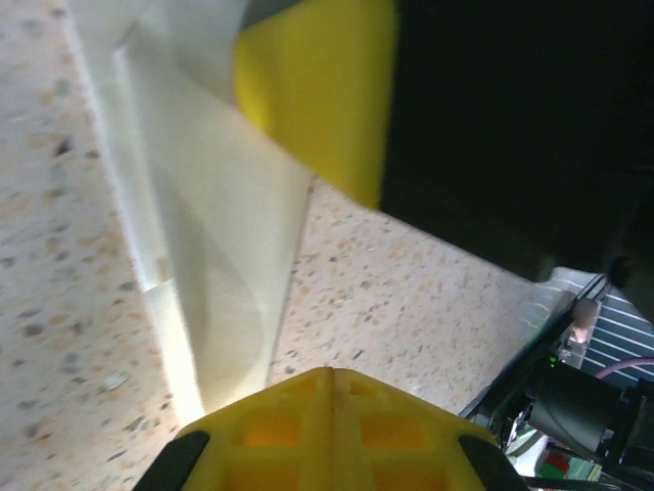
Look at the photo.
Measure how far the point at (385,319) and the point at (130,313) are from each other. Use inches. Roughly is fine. 4
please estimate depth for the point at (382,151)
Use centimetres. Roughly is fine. 6
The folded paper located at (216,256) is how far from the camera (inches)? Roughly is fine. 4
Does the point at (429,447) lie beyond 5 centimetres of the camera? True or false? true
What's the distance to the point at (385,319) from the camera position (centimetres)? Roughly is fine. 15
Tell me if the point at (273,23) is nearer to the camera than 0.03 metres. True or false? false
